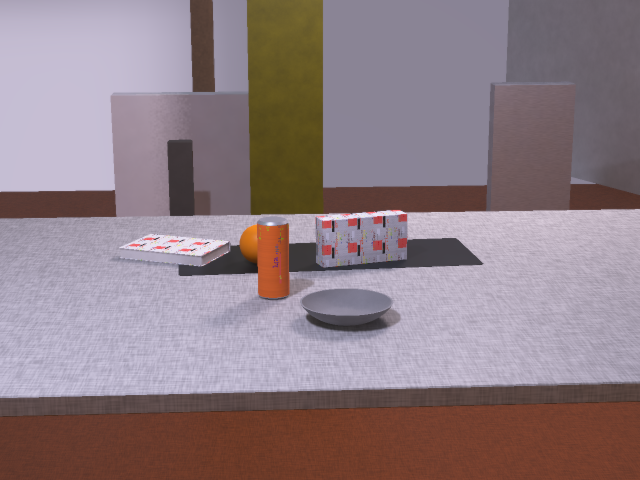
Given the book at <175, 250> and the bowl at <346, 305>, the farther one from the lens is the book.
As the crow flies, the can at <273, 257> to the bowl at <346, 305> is 0.15 metres.
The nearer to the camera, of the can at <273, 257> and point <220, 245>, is the can at <273, 257>.
